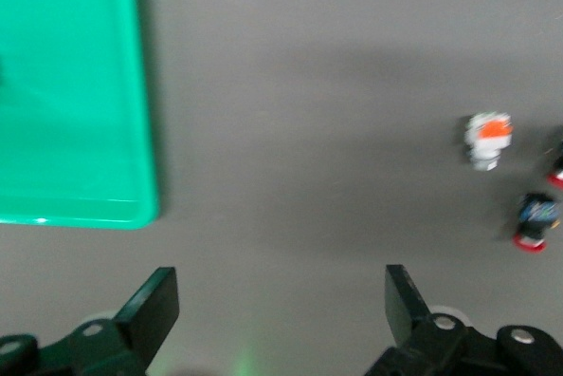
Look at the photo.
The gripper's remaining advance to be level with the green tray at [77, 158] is 28.9 cm.
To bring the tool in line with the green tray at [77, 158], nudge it left.
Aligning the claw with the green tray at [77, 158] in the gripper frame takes 27.3 cm left and 3.0 cm up.
